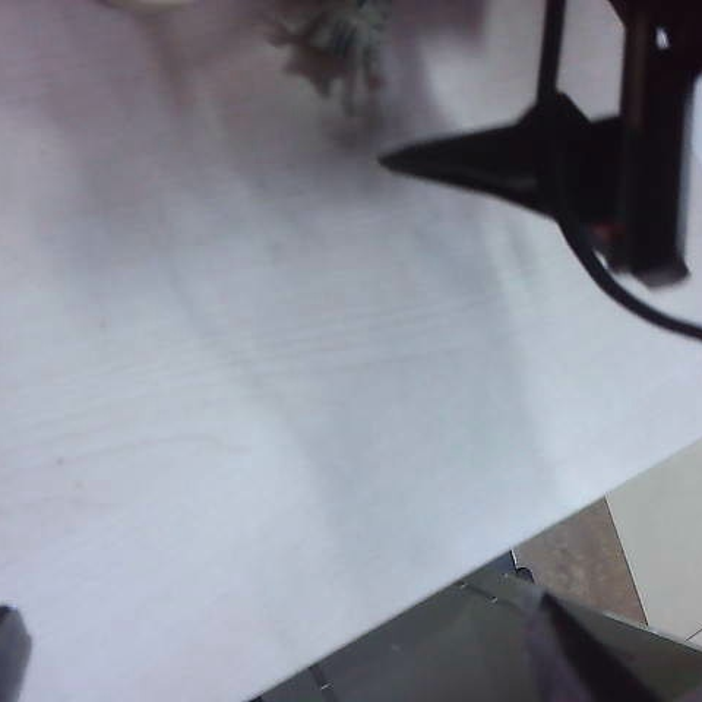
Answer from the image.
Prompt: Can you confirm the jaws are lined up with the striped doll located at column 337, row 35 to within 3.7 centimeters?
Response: nope

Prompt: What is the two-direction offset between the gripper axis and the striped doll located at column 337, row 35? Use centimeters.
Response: 0.8 centimeters to the right, 6.3 centimeters up

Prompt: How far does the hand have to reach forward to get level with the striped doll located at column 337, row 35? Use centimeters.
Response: approx. 20.3 centimeters

